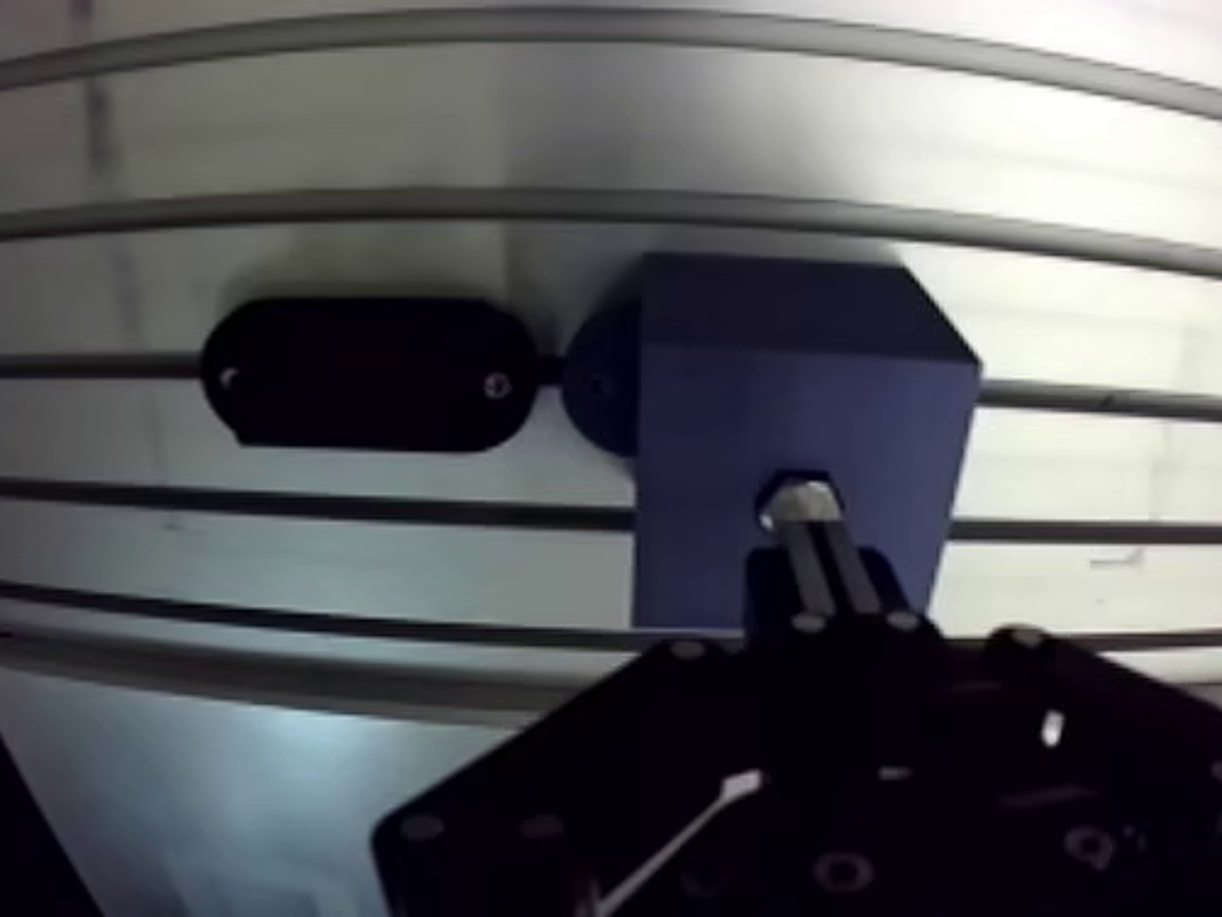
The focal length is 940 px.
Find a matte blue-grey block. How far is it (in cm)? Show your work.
Location: (808, 362)
Opposite edges: (639, 441), (964, 446)
Span in the image = √((964 − 639)² + (446 − 441)²) = 325 px
Physical span ≈ 7.3 cm
Distance from the camera = focal length × physical span / span in the image = 940 × 7.3 / 325 = 21.1 cm
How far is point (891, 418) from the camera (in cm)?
20.0
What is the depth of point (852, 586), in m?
0.150
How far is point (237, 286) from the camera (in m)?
0.258
